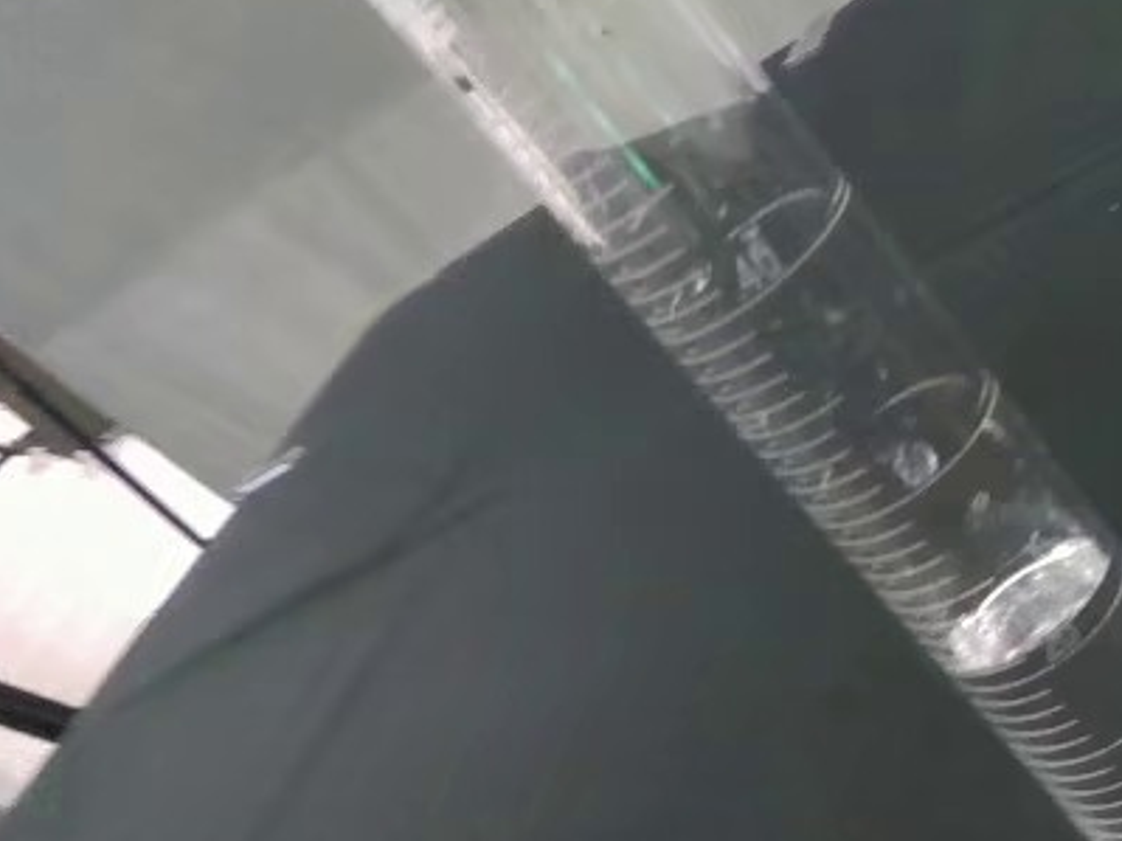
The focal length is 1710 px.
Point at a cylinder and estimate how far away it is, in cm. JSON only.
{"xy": [698, 192], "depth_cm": 17.1}
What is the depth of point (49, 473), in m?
5.642
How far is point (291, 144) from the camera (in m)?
1.931
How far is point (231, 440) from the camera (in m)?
2.243
